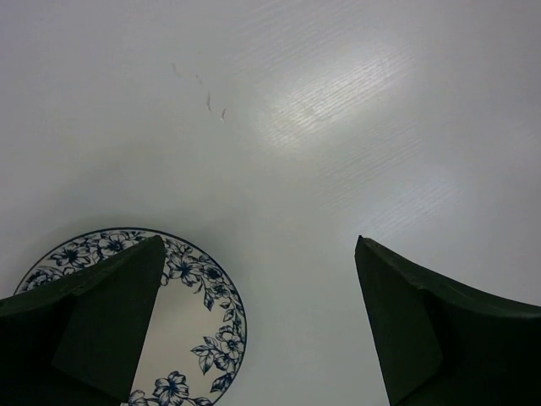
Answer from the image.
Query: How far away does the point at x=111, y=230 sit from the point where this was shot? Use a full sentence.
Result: From the viewpoint of this photo, the point at x=111, y=230 is 292 mm away.
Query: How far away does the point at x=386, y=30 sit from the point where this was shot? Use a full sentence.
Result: From the viewpoint of this photo, the point at x=386, y=30 is 322 mm away.
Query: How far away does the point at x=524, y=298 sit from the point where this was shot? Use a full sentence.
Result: From the viewpoint of this photo, the point at x=524, y=298 is 398 mm away.
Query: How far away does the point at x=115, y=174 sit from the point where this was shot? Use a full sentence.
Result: From the viewpoint of this photo, the point at x=115, y=174 is 304 mm away.
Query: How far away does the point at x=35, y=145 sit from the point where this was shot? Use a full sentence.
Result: From the viewpoint of this photo, the point at x=35, y=145 is 290 mm away.
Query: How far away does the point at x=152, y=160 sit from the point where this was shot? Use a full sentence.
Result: From the viewpoint of this photo, the point at x=152, y=160 is 307 mm away.
